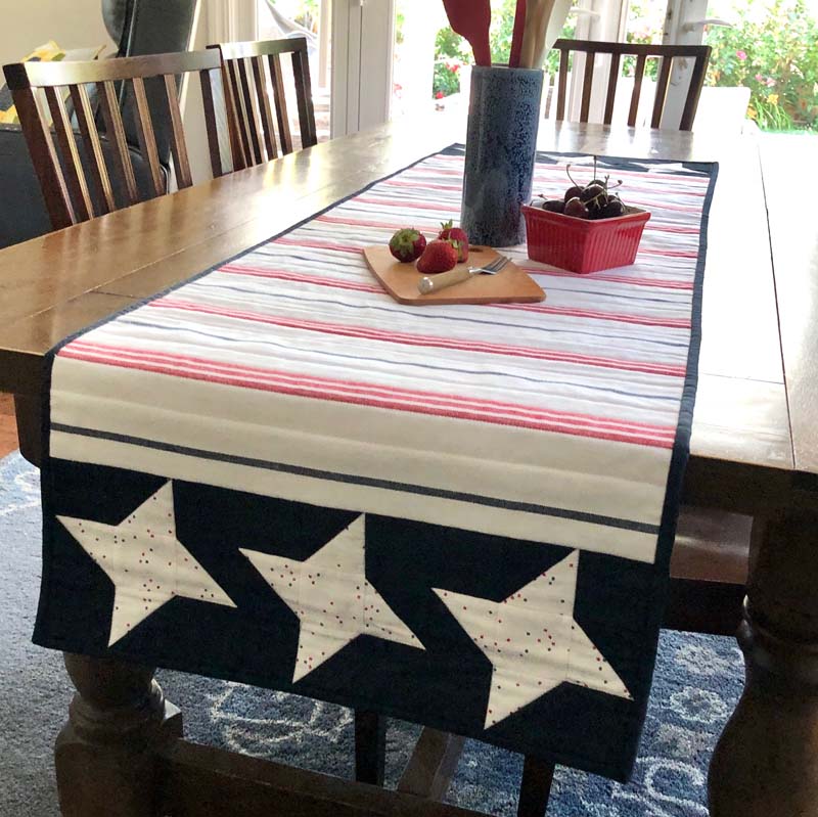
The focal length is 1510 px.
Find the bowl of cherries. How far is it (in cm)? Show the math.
Location: (584, 227)
Endpoints: (526, 229), (644, 225)
Apparent size = sqrt((644 - 526)^2 + (229 - 225)^2) = 118 px
Actual size: about 9.9 cm
Depth = focal length * actual size / apparent size = 1510 * 9.9 / 118 = 126.7 cm
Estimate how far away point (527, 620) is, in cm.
94.8
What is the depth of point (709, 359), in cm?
104.3
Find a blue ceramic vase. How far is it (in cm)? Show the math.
Location: (499, 153)
Endpoints: (491, 245), (507, 67)
Apparent size = sqrt((507 - 491)^2 + (245 - 67)^2) = 179 px
Actual size: about 15.6 cm
Depth = focal length * actual size / apparent size = 1510 * 15.6 / 179 = 131.6 cm
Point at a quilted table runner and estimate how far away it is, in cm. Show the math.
Location: (388, 472)
Endpoints: (45, 513), (684, 442)
Apparent size = sqrt((684 - 45)^2 + (513 - 442)^2) = 643 px
Actual size: about 41.9 cm
Depth = focal length * actual size / apparent size = 1510 * 41.9 / 643 = 98.4 cm
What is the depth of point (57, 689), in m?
1.62
